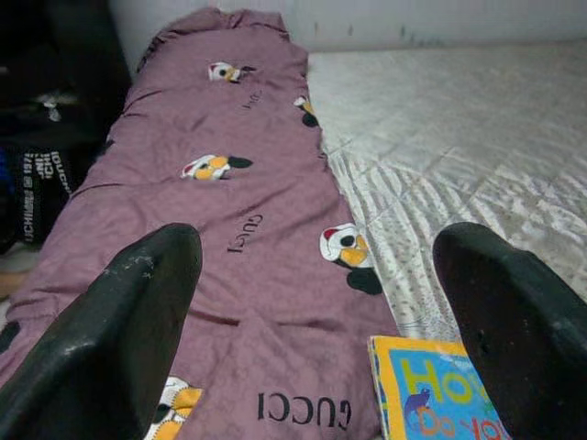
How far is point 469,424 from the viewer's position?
35.5cm

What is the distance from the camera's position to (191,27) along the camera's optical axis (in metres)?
1.147

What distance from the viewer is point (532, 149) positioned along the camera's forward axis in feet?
2.514

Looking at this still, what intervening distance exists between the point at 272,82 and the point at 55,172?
2.081 ft

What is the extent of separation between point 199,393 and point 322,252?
245mm

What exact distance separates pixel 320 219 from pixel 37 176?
0.846 meters

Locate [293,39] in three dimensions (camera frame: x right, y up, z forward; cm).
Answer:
(-0.7, 62.4, 127.6)

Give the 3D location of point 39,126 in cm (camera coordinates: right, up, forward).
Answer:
(-70.7, 26.1, 102.6)

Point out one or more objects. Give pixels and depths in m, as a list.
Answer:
- blanket [229,203]: 0.617 m

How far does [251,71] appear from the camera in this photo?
1.054 metres

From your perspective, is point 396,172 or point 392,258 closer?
point 392,258

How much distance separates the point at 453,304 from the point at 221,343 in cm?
36.7

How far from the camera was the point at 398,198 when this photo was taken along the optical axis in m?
0.654

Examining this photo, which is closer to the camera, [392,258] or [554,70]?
[392,258]

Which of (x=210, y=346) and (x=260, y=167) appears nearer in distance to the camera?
(x=210, y=346)

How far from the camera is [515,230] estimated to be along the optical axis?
58.2cm

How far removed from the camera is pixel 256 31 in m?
1.140

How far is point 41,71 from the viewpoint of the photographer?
0.942 metres
